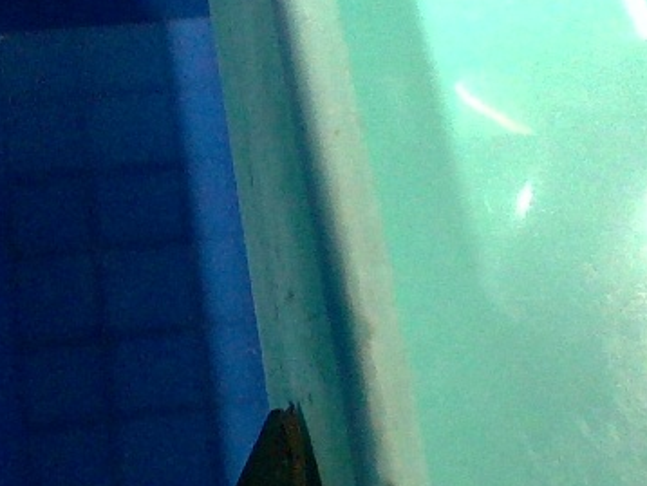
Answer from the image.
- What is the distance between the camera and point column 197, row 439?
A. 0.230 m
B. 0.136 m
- A
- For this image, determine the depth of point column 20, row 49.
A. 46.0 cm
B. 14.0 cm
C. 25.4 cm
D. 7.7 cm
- C
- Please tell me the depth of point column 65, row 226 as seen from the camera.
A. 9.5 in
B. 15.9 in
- A
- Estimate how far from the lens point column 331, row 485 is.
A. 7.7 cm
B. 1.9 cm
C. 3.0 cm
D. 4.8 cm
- A
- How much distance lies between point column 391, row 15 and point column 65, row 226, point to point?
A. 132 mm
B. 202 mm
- A
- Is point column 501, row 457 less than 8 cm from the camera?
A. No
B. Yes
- A
